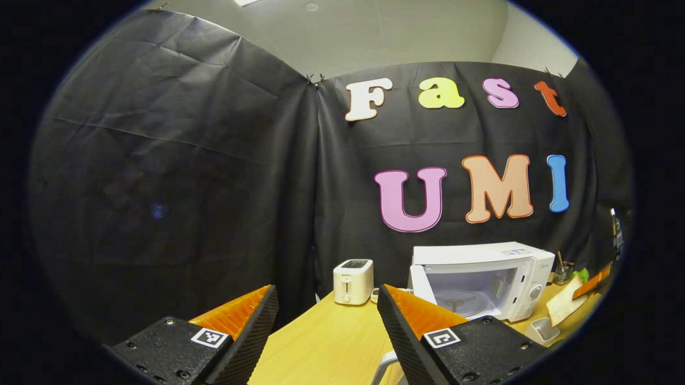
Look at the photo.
**Question:** Does the spot at (405, 302) or the spot at (331, 66) sit farther from the camera?
**Answer:** spot at (331, 66)

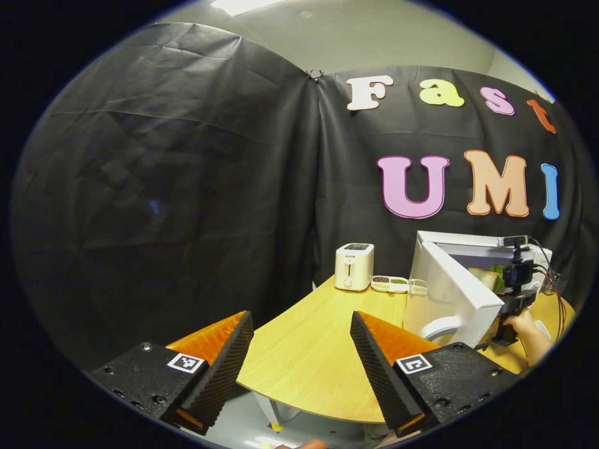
**Question:** Does the shallow white divided tray at pixel (393, 284) or the pale wooden curved table at pixel (309, 349) sit farther from the camera?
**Answer:** shallow white divided tray

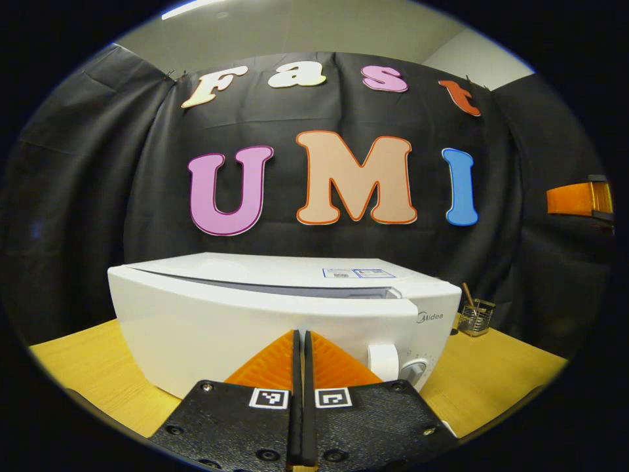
**Question:** Does the spot at (476, 230) or the spot at (129, 301) sit farther from the camera?
**Answer:** spot at (476, 230)

